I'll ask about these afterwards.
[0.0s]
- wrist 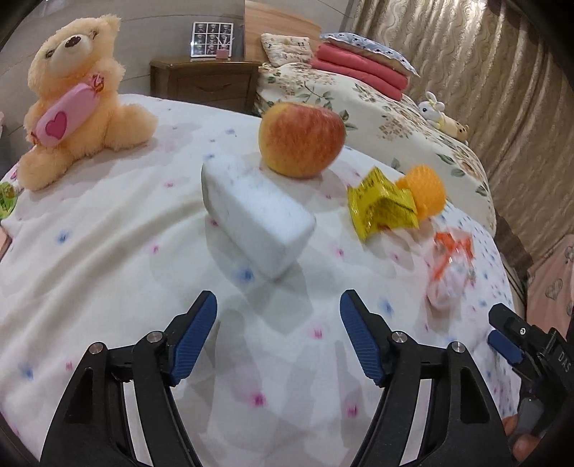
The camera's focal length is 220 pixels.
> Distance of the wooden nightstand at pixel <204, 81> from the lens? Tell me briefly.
About 84.2 cm.
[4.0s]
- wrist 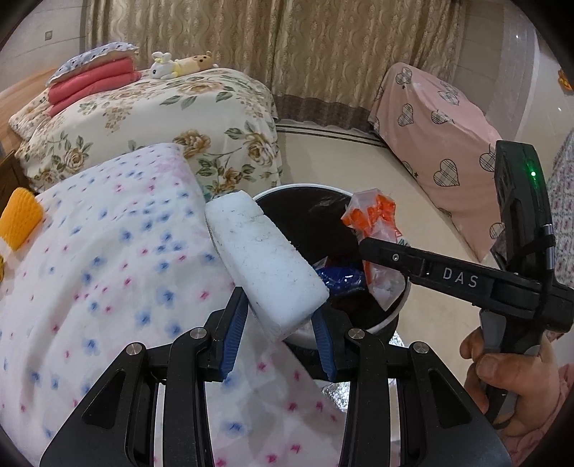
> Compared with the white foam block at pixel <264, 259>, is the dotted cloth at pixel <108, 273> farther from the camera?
Yes
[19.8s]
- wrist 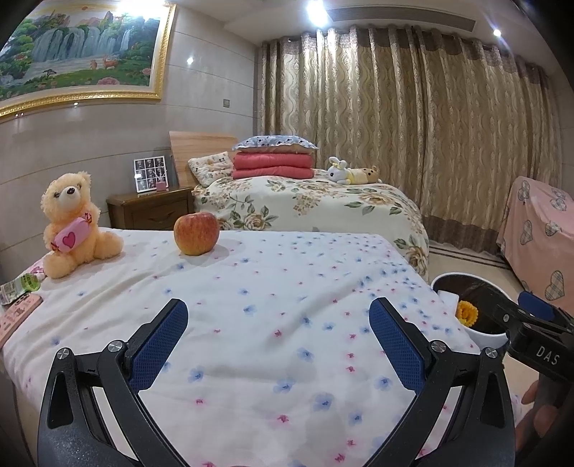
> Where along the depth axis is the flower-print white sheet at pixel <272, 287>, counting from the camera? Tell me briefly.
Close to 30.4 cm.
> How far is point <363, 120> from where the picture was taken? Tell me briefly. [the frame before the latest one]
Maybe 175.3 cm.
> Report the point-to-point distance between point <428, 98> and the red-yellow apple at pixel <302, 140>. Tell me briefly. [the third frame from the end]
About 125.0 cm apart.
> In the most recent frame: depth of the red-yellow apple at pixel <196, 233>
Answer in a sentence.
I'd say 37.8 cm.
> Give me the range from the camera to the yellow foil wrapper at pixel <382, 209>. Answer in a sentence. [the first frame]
The camera is 17.9 cm from the yellow foil wrapper at pixel <382, 209>.
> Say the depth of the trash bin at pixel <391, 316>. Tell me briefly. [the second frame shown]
16.8 cm or so.
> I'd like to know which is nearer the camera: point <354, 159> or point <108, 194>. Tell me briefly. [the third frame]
Going with point <108, 194>.
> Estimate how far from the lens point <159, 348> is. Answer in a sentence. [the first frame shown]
I'd say 6.7 cm.
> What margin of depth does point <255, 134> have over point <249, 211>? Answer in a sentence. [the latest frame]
The gap is 115.0 cm.
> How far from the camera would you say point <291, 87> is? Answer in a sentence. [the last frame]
Point <291, 87> sits about 201.9 cm away.
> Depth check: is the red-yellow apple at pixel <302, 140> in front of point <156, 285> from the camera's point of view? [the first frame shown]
No
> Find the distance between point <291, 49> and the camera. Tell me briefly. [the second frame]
129.1 cm or so.
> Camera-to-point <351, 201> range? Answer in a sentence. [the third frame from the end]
The depth is 20.1 cm.
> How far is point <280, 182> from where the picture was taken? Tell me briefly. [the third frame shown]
Close to 128.8 cm.
